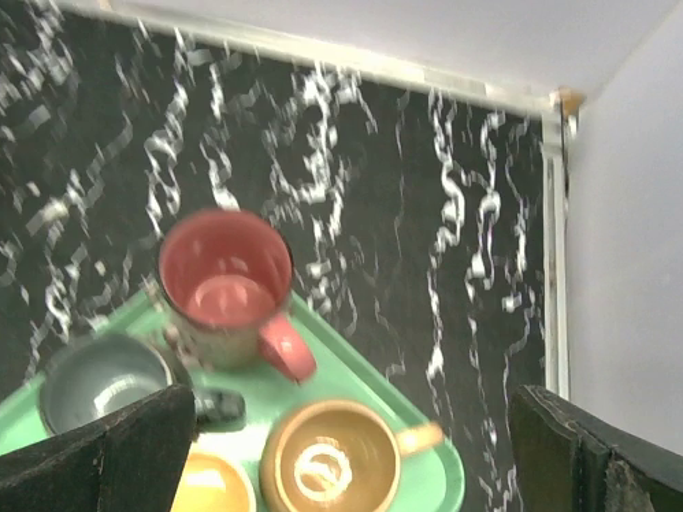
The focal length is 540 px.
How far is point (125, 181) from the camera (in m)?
0.47
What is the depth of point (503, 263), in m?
0.54
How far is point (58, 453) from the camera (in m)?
0.09
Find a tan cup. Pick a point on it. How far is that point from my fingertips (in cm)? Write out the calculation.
Where the fingertips would meet: pixel (350, 394), depth: about 14.9 cm
Tan cup: pixel (331, 457), depth: about 42.8 cm
Ahead = object depth - fingertip depth = 42.8 - 14.9 = 27.9 cm
Right of the fingertips: about -3.0 cm
Down from the fingertips: about 8.2 cm
Total distance = sqrt(ahead^2 + right^2 + down^2) = sqrt(27.9^2 + (-3.0)^2 + 8.2^2) = 29.2 cm
